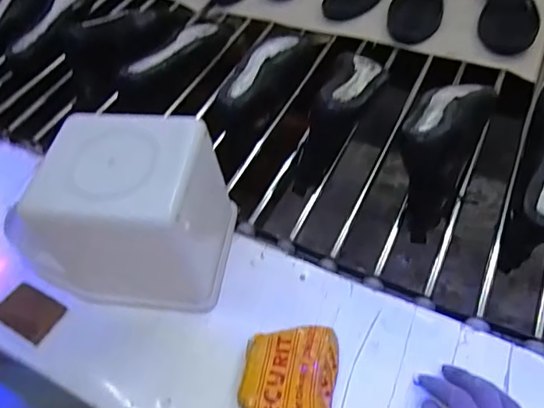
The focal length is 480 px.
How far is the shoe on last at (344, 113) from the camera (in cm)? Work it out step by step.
Edges: (377, 61), (293, 191)
Physical span parallel to the image plane ≈ 21.4 cm
Apparent span = sqrt((377 - 293)^2 + (191 - 61)^2) = 155 px
Depth = focal length * physical span / apparent span = 480 * 21.4 / 155 = 66.3 cm
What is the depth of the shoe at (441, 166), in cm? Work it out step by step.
Edges: (479, 84), (410, 241)
Physical span parallel to the image plane ≈ 22.2 cm
Apparent span = sqrt((479 - 410)^2 + (241 - 84)^2) = 171 px
Depth = focal length * physical span / apparent span = 480 * 22.2 / 171 = 62.3 cm
